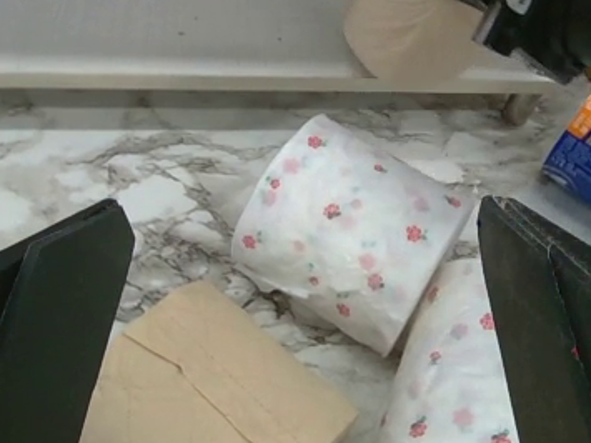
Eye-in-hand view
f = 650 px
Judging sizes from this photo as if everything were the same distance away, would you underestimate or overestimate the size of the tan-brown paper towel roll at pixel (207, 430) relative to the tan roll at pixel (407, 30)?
overestimate
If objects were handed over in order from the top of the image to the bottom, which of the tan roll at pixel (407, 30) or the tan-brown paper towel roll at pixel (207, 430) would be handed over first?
the tan roll
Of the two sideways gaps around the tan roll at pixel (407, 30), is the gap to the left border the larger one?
yes
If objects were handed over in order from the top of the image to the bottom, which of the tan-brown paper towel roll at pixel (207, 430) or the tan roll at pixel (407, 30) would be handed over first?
the tan roll
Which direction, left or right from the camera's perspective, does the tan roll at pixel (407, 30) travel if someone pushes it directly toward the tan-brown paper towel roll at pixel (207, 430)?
left
